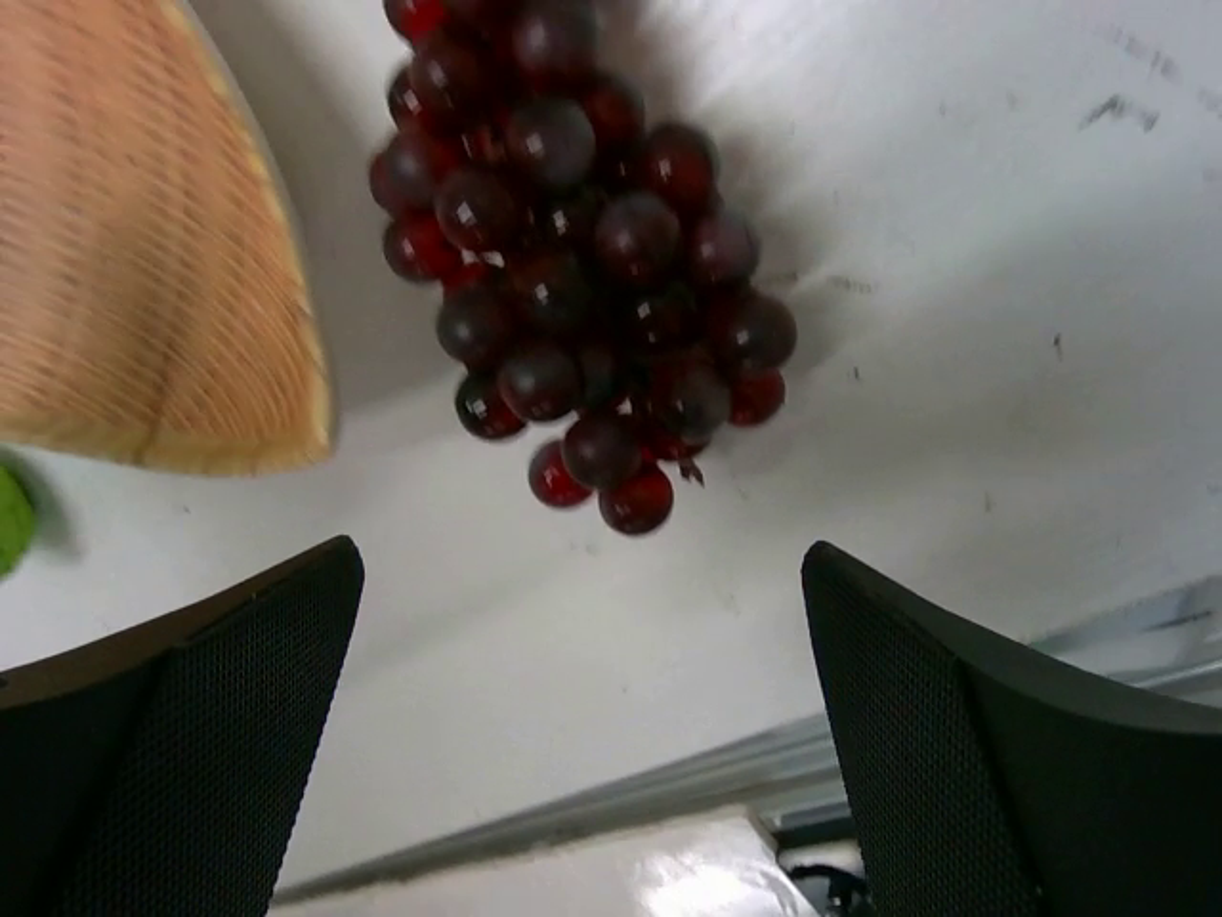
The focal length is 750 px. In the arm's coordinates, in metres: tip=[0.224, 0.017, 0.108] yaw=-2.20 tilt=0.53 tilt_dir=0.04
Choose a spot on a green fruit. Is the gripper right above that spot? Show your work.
Green fruit: pixel (14, 505)
Going straight down, the gripper lands at: (649, 456)
Offset right in the picture ≈ -0.335 m
Offset up in the picture ≈ -0.102 m
Picture right, in the arm's axes = (cos(yaw), sin(yaw)) = (cos(-2.20), sin(-2.20)) = (-0.589, -0.808)
Picture up, in the arm's axes = (-sin(yaw), cos(yaw)) = (0.808, -0.589)
Move = offset right × picture right + offset up × picture up = -0.335 × (-0.589, -0.808) + (-0.102) × (0.808, -0.589) = (0.115, 0.331) m
New position = tip + move = (0.224, 0.017) + (0.115, 0.331) = (0.339, 0.348) m
Length of the move = √(0.115² + 0.331²) = 0.350 m
Lined up (within 0.02 m)? 0.350 ≥ 0.02, so no
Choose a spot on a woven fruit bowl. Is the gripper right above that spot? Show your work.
Woven fruit bowl: pixel (159, 339)
Going straight down, the gripper lands at: (649, 456)
Offset right in the picture ≈ -0.210 m
Offset up in the picture ≈ -0.004 m
Picture right, in the arm's axes = (cos(yaw), sin(yaw)) = (cos(-2.20), sin(-2.20)) = (-0.589, -0.808)
Picture up, in the arm's axes = (-sin(yaw), cos(yaw)) = (0.808, -0.589)
Move = offset right × picture right + offset up × picture up = -0.210 × (-0.589, -0.808) + (-0.004) × (0.808, -0.589) = (0.120, 0.172) m
New position = tip + move = (0.224, 0.017) + (0.120, 0.172) = (0.344, 0.189) m
Length of the move = √(0.120² + 0.172²) = 0.210 m
Lined up (within 0.02 m)? 0.210 ≥ 0.02, so no
